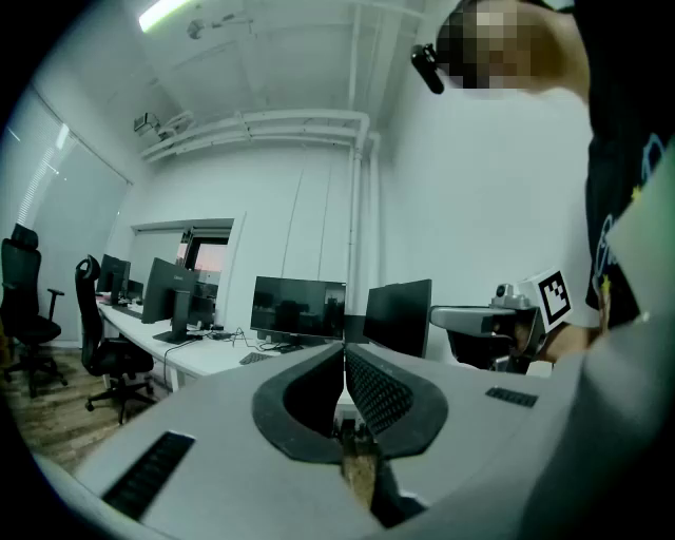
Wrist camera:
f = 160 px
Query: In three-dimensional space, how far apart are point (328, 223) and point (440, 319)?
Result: roughly 1.34 meters
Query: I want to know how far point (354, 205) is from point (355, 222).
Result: Approximately 0.18 meters.
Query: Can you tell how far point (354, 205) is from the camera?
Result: Looks like 1.37 meters.
